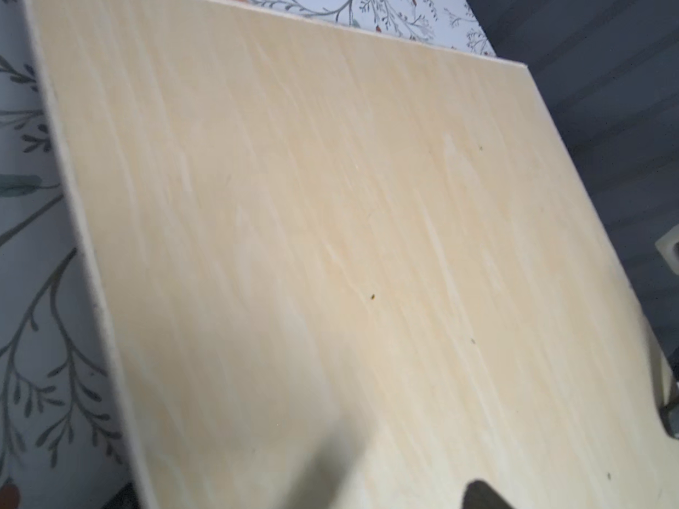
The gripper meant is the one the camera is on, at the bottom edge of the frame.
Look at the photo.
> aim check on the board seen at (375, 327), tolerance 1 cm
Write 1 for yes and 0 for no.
0
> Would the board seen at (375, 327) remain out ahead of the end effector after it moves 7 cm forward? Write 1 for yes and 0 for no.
0
